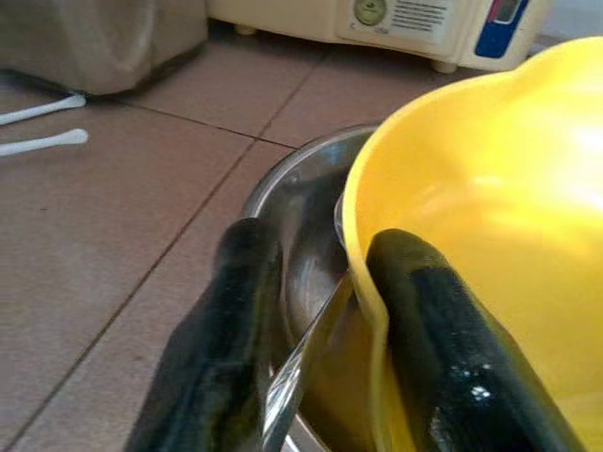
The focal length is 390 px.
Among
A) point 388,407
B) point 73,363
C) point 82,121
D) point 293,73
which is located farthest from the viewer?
point 293,73

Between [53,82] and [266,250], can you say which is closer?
[266,250]

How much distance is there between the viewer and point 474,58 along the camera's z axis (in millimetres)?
241

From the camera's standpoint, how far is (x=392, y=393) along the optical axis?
2.81 inches

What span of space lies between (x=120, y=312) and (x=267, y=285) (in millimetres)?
92

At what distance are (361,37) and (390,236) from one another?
20.5 centimetres

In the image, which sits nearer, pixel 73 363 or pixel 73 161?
pixel 73 363

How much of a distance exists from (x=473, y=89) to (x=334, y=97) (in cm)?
13.8

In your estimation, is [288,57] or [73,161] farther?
[288,57]

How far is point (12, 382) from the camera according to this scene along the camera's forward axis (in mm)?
121

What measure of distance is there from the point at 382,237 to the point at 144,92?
0.207 metres

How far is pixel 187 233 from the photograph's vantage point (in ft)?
0.545

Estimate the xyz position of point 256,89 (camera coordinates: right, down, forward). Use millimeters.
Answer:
(-31, -88, 251)

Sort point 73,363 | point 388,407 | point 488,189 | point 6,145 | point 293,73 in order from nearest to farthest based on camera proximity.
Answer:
point 388,407 → point 73,363 → point 488,189 → point 6,145 → point 293,73

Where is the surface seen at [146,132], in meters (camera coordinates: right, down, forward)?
(-0.088, -0.051, 0.213)

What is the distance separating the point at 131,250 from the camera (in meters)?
0.158

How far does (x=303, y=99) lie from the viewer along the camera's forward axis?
246mm

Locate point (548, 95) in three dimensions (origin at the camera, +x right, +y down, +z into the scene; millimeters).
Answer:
(86, -45, 132)

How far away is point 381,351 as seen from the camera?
72 millimetres

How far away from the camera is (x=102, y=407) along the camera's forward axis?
4.61 inches

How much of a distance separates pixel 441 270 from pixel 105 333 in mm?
118

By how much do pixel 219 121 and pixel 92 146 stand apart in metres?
0.069

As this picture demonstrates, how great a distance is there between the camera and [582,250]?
141mm
